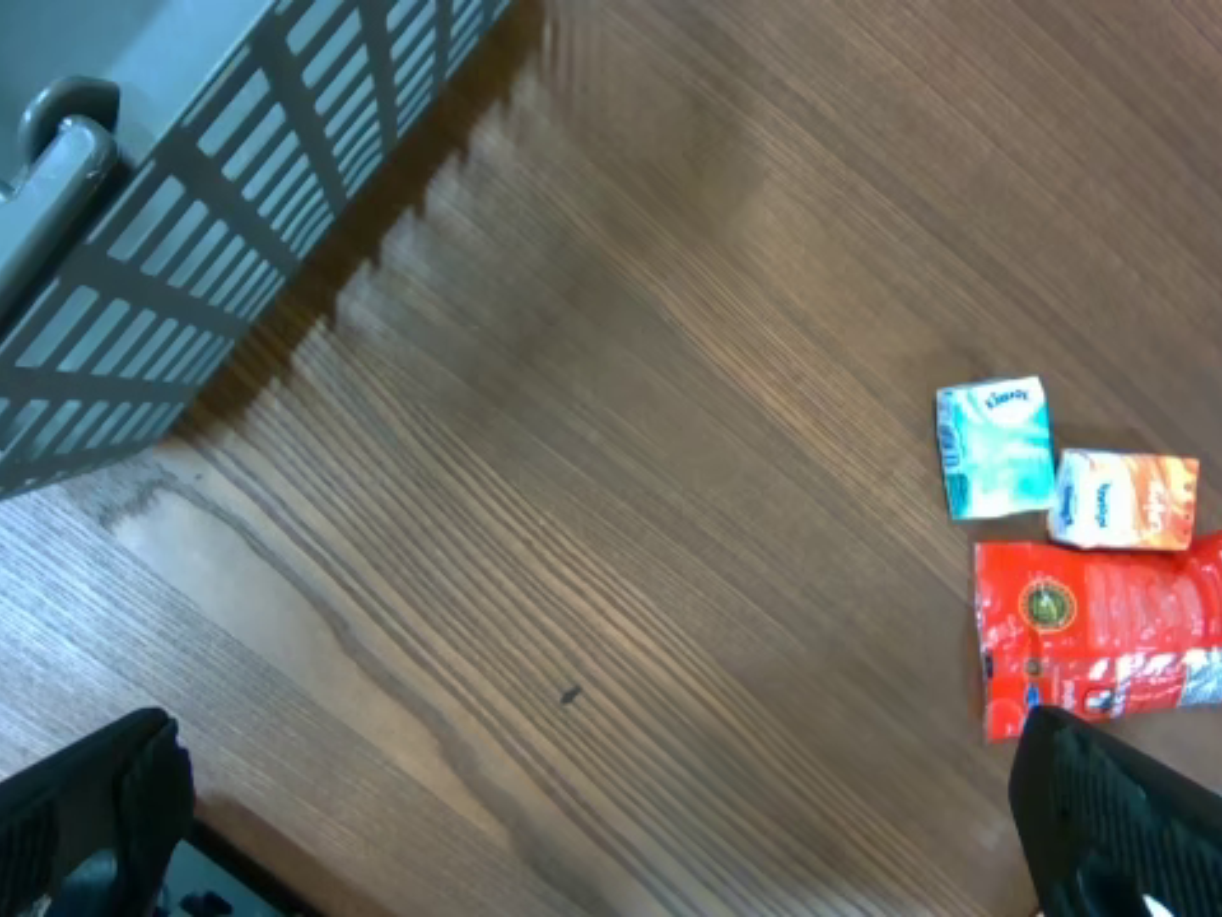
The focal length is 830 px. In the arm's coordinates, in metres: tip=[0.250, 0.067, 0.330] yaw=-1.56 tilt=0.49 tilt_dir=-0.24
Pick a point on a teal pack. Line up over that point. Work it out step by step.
Teal pack: pixel (994, 429)
Where the gripper would land: (516, 534)
Gap right in the image ≈ 0.251 m
Gap up in the image ≈ 0.057 m
Image right, in the arm's axes = (cos(yaw), sin(yaw)) = (cos(-1.56), sin(-1.56)) = (0.011, -1.000)
Image up, in the arm's axes = (-sin(yaw), cos(yaw)) = (1.000, 0.011)
Move = gap right × image right + gap up × image up = 0.251 × (0.011, -1.000) + 0.057 × (1.000, 0.011) = (0.060, -0.250) m
New position = tip + move = (0.250, 0.067) + (0.060, -0.250) = (0.310, -0.183) m
Distance to move = √(0.060² + (-0.250)²) = 0.257 m
Lined up before the move (within 0.02 m)? 0.257 ≥ 0.02, so no
